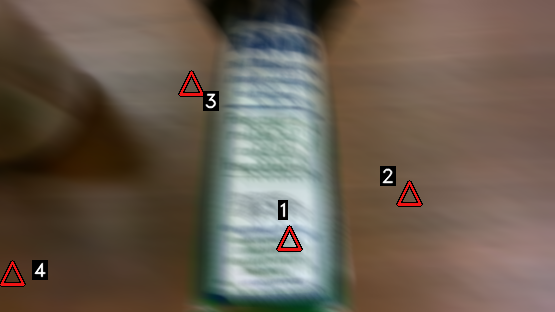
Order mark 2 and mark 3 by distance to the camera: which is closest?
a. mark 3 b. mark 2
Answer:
b
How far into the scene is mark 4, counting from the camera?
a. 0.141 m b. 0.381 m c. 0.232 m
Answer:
a
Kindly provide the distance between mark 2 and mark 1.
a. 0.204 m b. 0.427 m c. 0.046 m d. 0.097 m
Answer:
d
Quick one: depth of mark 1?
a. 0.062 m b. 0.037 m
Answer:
a
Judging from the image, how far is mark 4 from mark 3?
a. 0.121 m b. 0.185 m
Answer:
a
